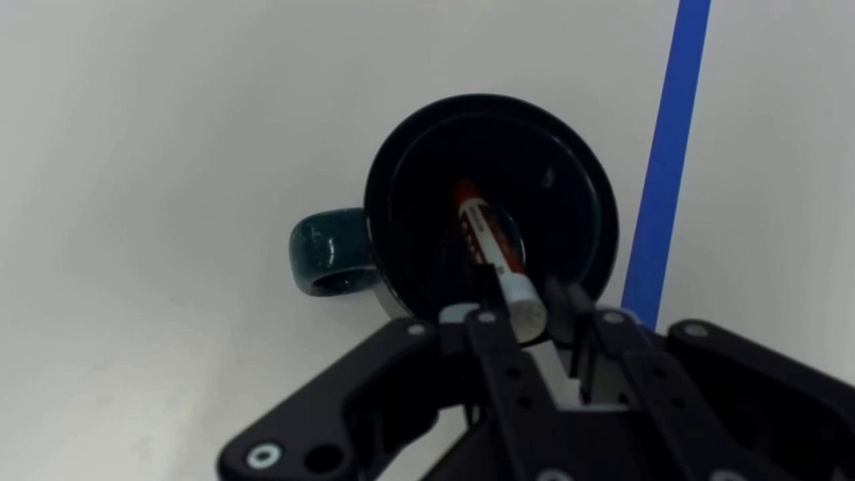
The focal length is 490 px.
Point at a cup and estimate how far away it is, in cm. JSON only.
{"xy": [387, 246], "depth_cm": 18.1}
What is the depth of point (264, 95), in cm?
28.4
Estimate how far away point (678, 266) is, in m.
0.302
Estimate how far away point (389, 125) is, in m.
0.292
